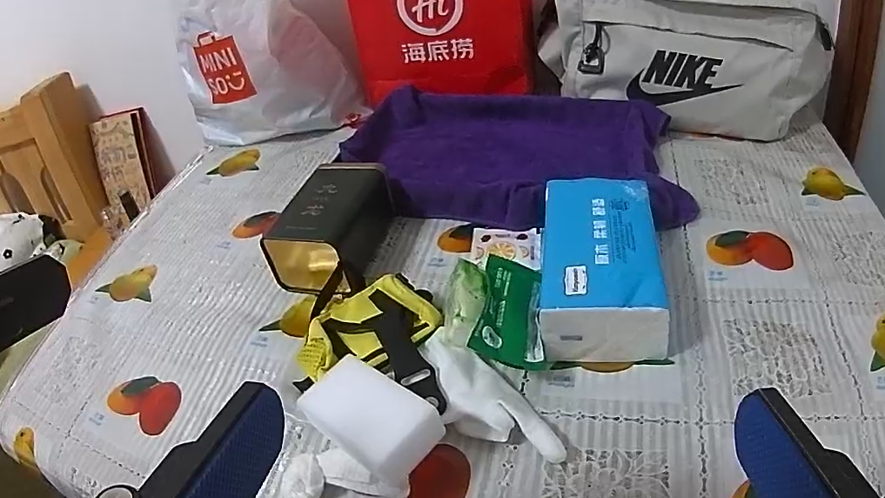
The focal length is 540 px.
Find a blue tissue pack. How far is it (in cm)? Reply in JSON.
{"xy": [601, 305], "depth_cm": 34.5}
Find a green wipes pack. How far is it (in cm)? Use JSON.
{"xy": [505, 336], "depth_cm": 36.5}
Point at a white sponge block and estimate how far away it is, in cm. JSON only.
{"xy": [374, 419], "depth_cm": 29.0}
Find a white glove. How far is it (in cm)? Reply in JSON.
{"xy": [486, 407], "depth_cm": 32.9}
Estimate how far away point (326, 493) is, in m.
0.30
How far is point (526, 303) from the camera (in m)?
0.40
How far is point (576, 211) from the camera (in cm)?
42.4
